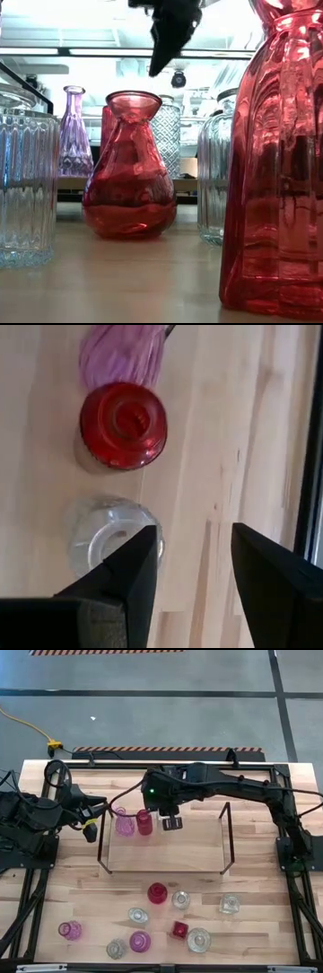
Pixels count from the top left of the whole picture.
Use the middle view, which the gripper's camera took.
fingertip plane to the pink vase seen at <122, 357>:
14.4 centimeters
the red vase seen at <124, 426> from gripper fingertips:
6.8 centimeters
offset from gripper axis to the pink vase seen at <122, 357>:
left 4.5 centimeters, up 7.0 centimeters
